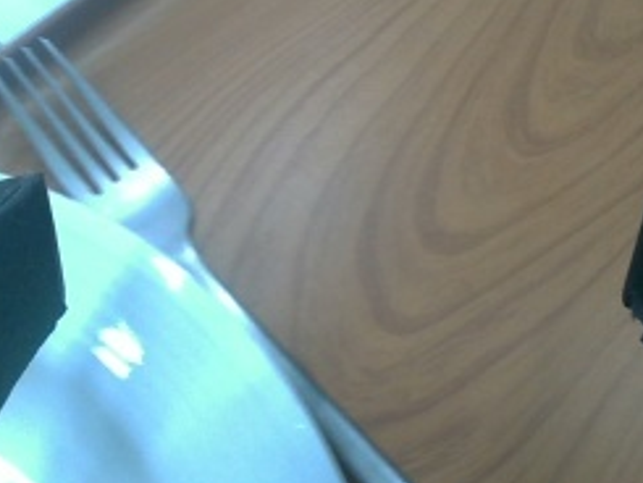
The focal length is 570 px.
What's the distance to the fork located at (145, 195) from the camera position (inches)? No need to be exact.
6 inches
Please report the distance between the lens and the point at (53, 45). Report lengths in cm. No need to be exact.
16 centimeters
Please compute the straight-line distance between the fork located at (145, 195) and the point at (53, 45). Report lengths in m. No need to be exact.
0.05 meters
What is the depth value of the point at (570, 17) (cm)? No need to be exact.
20 centimeters
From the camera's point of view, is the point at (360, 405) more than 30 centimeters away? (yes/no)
no
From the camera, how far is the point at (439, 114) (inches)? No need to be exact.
7 inches
